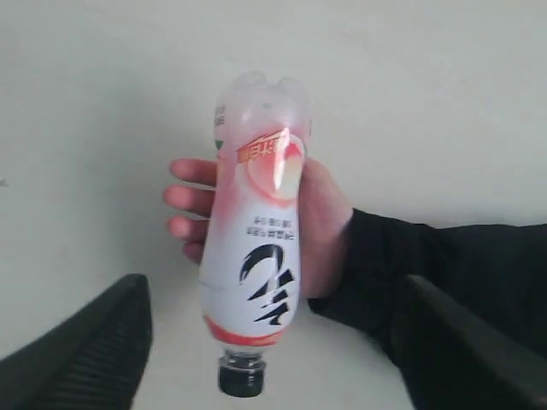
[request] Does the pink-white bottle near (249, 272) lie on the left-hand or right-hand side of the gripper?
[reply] left
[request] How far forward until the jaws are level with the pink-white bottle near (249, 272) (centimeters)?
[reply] about 6.6 centimeters
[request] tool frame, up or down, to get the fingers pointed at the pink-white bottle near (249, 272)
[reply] down
